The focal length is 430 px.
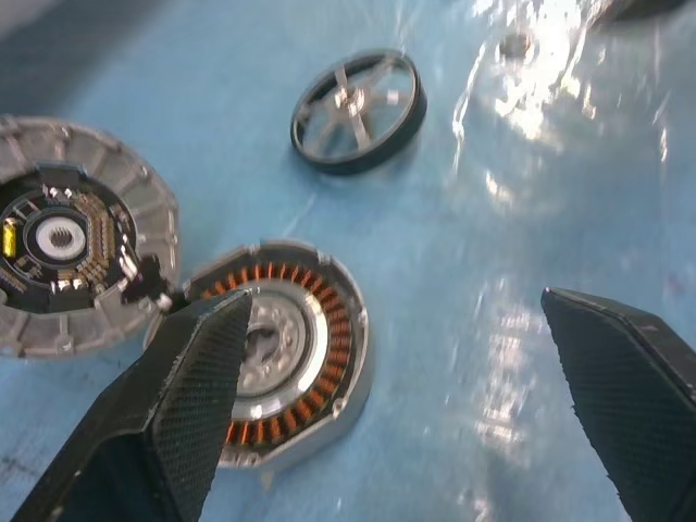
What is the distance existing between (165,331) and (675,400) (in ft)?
0.271

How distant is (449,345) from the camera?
0.189m

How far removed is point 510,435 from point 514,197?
0.398 feet

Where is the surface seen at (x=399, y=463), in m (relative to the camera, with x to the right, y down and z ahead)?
(0.019, 0.077, 0.167)

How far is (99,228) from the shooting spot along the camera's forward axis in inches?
7.01

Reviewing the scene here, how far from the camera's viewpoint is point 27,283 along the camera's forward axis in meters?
0.161

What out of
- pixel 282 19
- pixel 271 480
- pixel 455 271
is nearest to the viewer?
pixel 271 480

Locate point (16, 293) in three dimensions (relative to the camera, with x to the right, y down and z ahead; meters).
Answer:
(-0.127, 0.009, 0.159)

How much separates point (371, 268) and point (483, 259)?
5.5cm

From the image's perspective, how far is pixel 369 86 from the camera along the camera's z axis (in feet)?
0.819

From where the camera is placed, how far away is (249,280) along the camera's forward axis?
196 millimetres

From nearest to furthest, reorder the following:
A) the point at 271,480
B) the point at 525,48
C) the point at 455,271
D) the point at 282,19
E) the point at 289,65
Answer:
the point at 271,480, the point at 455,271, the point at 525,48, the point at 289,65, the point at 282,19

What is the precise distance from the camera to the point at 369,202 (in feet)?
0.789

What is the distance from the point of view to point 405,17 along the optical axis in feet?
1.098

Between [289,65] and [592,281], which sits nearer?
[592,281]

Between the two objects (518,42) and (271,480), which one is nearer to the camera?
(271,480)

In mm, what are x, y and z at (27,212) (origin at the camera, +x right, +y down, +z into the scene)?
(-126, -22, 163)

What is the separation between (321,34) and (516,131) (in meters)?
0.190

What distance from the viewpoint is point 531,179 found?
0.751 ft

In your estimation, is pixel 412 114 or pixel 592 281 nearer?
pixel 592 281

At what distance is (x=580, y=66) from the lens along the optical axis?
27.1 cm

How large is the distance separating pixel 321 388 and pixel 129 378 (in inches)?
4.09

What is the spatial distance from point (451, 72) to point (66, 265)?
10.08 inches
